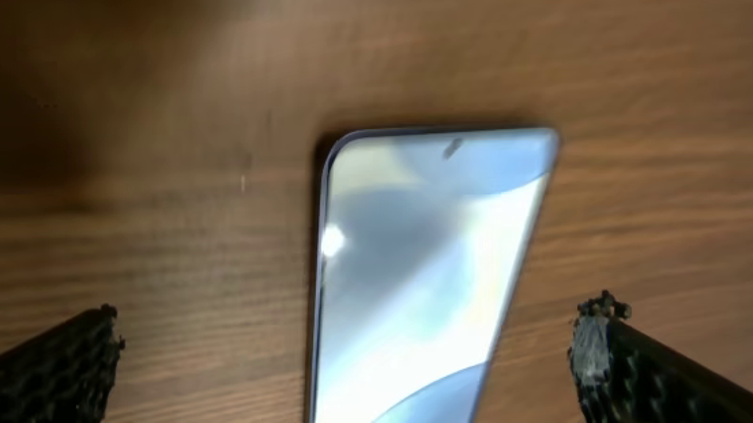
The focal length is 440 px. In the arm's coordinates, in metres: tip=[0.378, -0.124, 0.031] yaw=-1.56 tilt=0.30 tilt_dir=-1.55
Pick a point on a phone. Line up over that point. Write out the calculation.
Phone: at (430, 193)
Where the gripper would land: (283, 233)
Error right in the picture: about 0.043 m
Error up in the picture: about 0.011 m
Picture right, in the arm's axes = (cos(yaw), sin(yaw)) = (cos(-1.56), sin(-1.56)) = (0.011, -1.000)
Picture up, in the arm's axes = (-sin(yaw), cos(yaw)) = (1.000, 0.011)
Move = error right * picture right + error up * picture up = 0.043 * (0.011, -1.000) + 0.011 * (1.000, 0.011) = (0.011, -0.043) m
New position = tip + move = (0.378, -0.124) + (0.011, -0.043) = (0.389, -0.167) m
Length of the move = sqrt(0.011^2 + (-0.043)^2) = 0.044 m
Lined up to begin with (within 0.02 m)? 0.044 >= 0.02, so no
